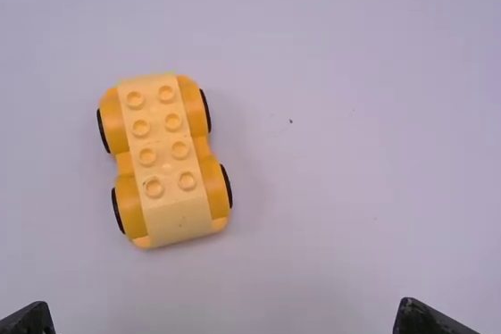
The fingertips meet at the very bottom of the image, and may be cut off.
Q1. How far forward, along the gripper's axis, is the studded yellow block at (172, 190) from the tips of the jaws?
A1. 8.0 cm in the pointing direction.

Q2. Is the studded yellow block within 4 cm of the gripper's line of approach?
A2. yes

